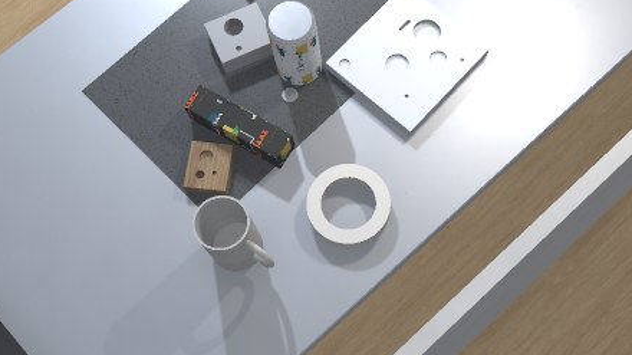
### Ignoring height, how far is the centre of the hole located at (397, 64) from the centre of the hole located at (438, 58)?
6.1 centimetres

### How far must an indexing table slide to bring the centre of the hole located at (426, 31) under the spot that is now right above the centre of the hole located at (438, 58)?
4.6 centimetres

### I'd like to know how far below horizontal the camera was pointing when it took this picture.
69 degrees

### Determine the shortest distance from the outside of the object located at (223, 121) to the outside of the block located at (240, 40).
4.7 centimetres

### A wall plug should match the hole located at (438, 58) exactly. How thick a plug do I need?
2.5 centimetres

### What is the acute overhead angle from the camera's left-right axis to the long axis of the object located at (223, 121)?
32 degrees

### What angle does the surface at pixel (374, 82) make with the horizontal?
0 degrees

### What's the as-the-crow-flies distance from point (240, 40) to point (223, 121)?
13.3 centimetres

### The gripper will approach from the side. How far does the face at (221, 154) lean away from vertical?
90 degrees

